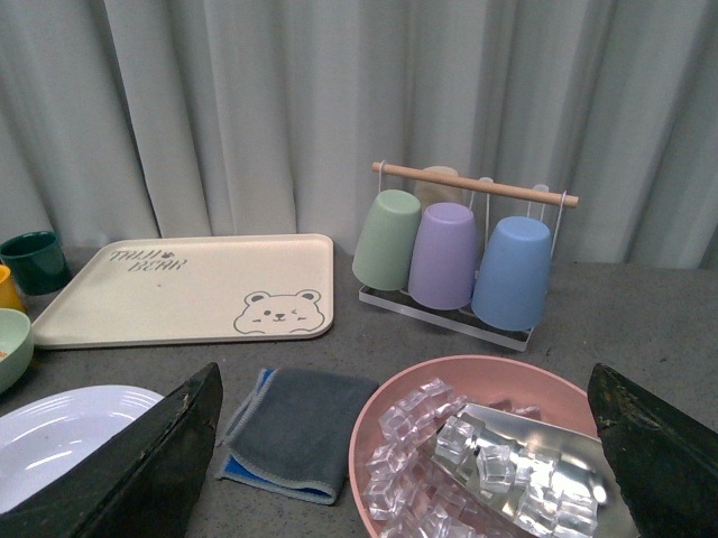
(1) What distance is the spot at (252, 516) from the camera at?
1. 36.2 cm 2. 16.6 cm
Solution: 1
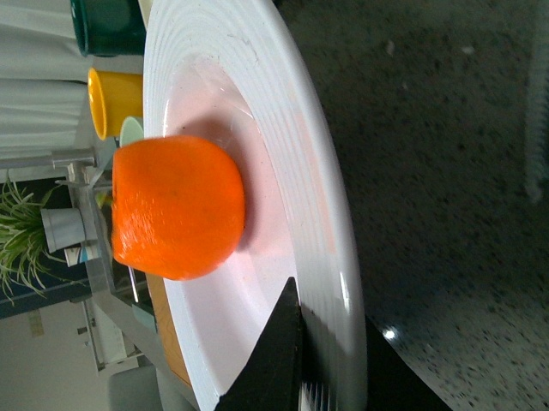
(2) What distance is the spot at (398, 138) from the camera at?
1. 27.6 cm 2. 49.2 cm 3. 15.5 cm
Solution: 3
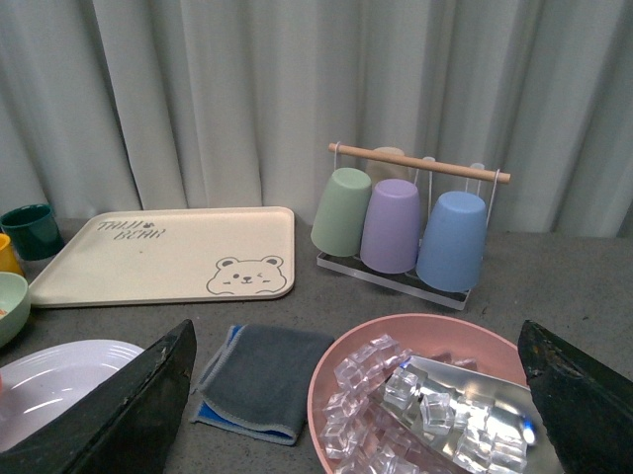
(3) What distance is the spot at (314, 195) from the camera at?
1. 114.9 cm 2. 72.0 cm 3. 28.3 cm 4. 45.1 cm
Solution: 2
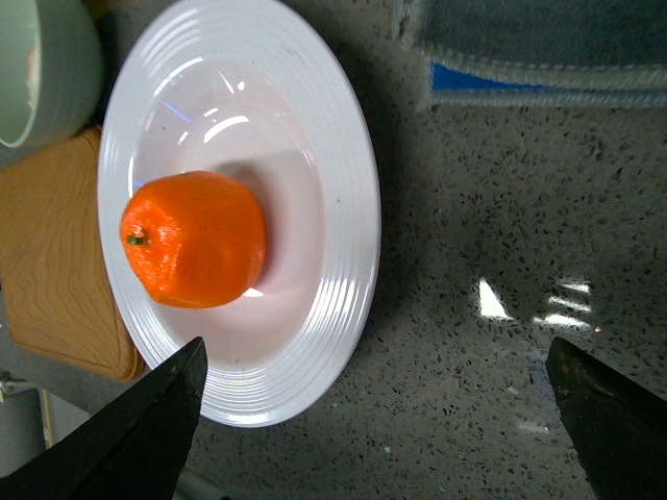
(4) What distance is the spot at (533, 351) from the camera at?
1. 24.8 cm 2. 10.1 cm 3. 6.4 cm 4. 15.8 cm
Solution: 4
